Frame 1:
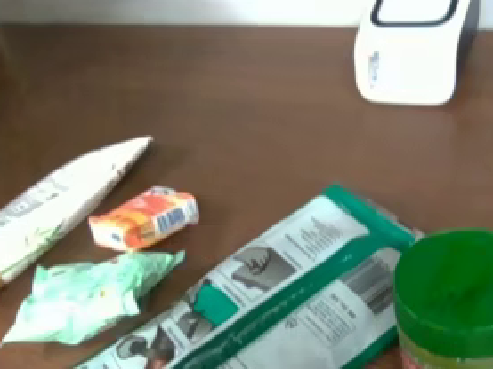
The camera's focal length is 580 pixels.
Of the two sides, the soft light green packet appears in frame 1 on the left.
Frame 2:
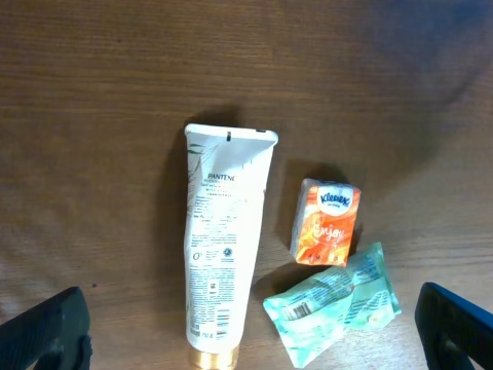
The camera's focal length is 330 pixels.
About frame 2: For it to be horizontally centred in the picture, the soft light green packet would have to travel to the left.
